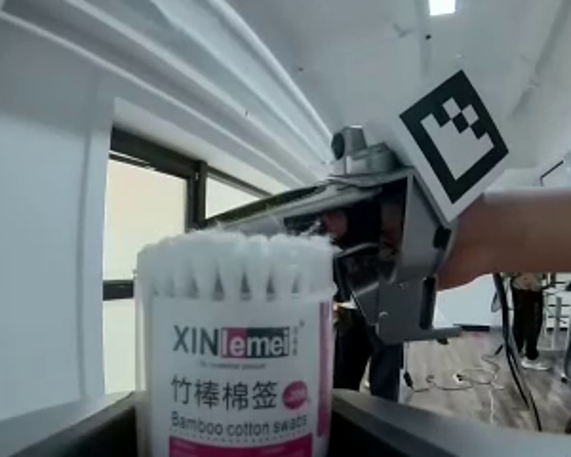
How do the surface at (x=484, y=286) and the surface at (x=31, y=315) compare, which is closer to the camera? the surface at (x=31, y=315)
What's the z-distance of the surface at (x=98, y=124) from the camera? 108.4 cm
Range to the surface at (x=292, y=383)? 6.2 cm
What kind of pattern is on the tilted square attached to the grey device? A black-and-white blocky marker pattern
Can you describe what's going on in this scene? A container of bamboo cotton swabs sits close to the camera, between dark gripper jaws at the bottom of the view. Behind it, a bare arm reaches in beside a grey device with a black-and-white square marker on it. The room has white walls, windows on the left and a wood-look floor where other people are standing.
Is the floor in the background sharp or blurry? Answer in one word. Blurry
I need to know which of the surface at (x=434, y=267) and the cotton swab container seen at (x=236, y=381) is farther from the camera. the surface at (x=434, y=267)
